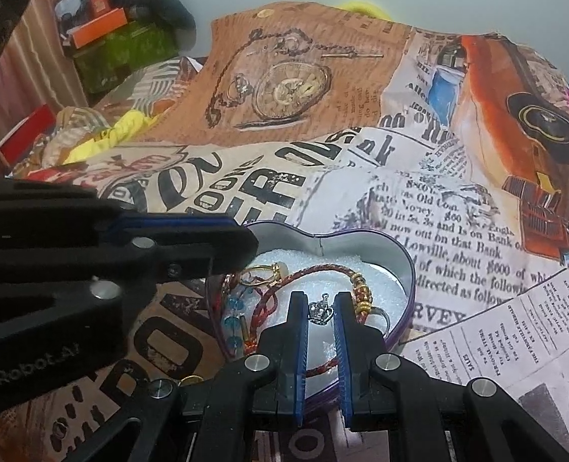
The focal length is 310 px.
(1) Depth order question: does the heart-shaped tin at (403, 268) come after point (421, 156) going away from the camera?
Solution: nope
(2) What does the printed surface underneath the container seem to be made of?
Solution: It seems to be made of fabric.
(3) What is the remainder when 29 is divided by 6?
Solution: The remainder is 5.
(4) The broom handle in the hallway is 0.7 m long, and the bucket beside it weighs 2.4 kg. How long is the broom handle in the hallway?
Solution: 0.7 m
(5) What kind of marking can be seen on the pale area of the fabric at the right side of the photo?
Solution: It is covered in lines of dark printed writing.
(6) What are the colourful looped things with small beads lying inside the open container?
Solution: They look like pieces of beaded jewellery, such as bracelets.
